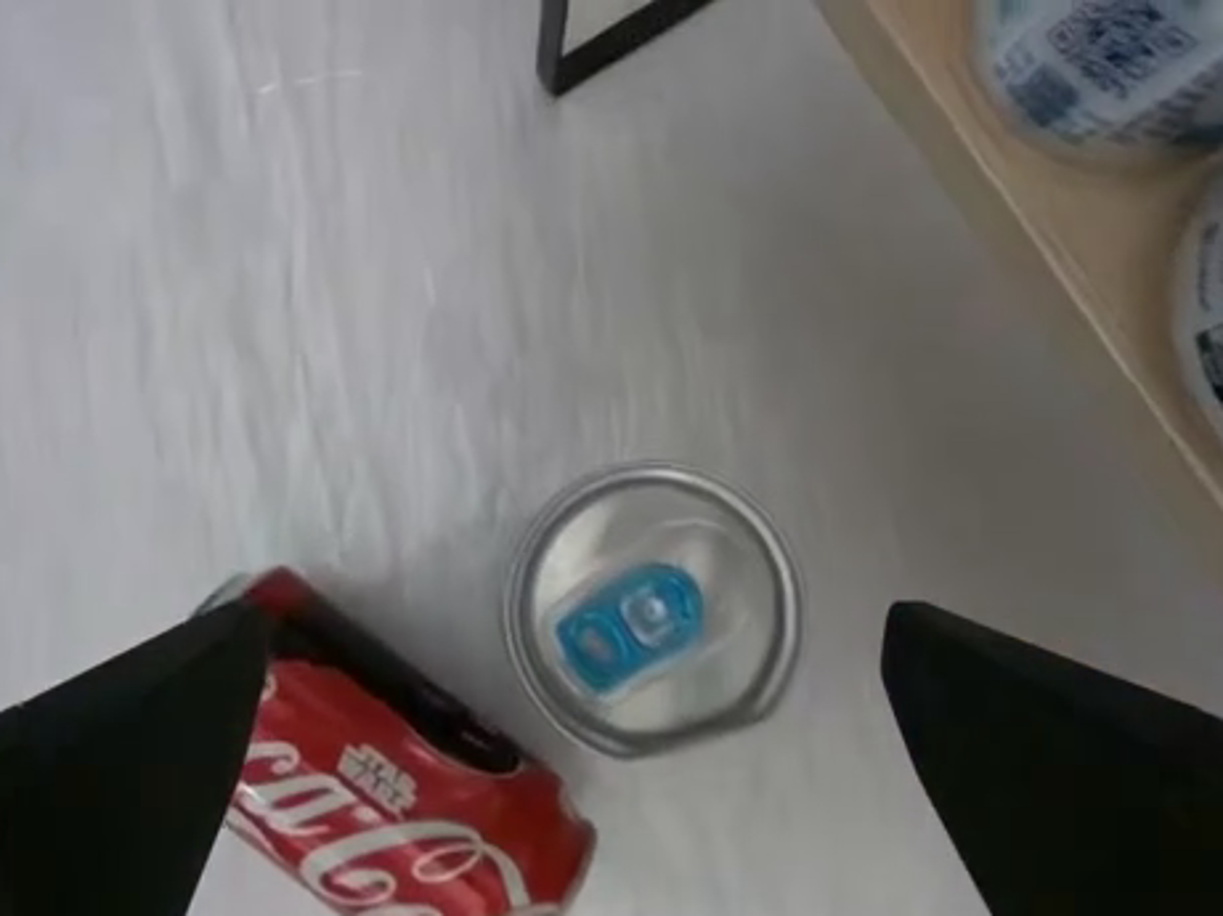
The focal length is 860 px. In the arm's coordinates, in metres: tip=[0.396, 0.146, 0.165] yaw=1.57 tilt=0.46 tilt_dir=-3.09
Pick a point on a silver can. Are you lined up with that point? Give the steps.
Silver can: at (653, 609)
Where the gripper would land: (553, 623)
Error right in the picture ≈ 0.017 m
Error up in the picture ≈ 0.003 m
Picture right, in the arm's axes = (cos(yaw), sin(yaw)) = (cos(1.57), sin(1.57)) = (0.001, 1.000)
Picture up, in the arm's axes = (-sin(yaw), cos(yaw)) = (-1.000, 0.001)
Move = error right · picture right + error up · picture up = 0.017 · (0.001, 1.000) + 0.003 · (-1.000, 0.001) = (-0.003, 0.017) m
Target = tip + move = (0.396, 0.146) + (-0.003, 0.017) = (0.393, 0.163) m
Length of the move = √((-0.003)² + 0.017²) = 0.017 m
Lined up (within 0.02 m)? 0.017 < 0.02, so yes
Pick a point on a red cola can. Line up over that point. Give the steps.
Red cola can: at (415, 795)
Where the gripper would land: (553, 623)
Error right in the picture ≈ -0.031 m
Error up in the picture ≈ -0.045 m
Picture right, in the arm's axes = (cos(yaw), sin(yaw)) = (cos(1.57), sin(1.57)) = (0.001, 1.000)
Picture up, in the arm's axes = (-sin(yaw), cos(yaw)) = (-1.000, 0.001)
Move = error right · picture right + error up · picture up = -0.031 · (0.001, 1.000) + (-0.045) · (-1.000, 0.001) = (0.045, -0.031) m
Target = tip + move = (0.396, 0.146) + (0.045, -0.031) = (0.441, 0.115) m
Length of the move = √(0.045² + (-0.031)²) = 0.055 m
Lined up before the move (within 0.02 m)? 0.055 ≥ 0.02, so no
